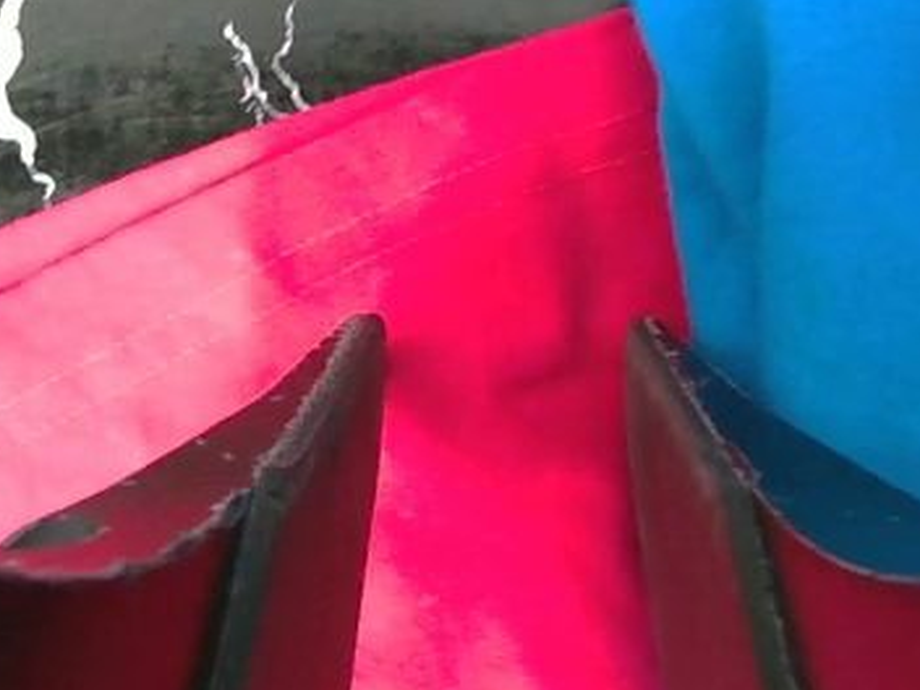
What left-right shift would put the TCP in line with the magenta cloth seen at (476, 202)? Answer in m.
Answer: left by 0.003
Distance the end effector must still advance to come level with the magenta cloth? Answer in m.
Answer: 0.016
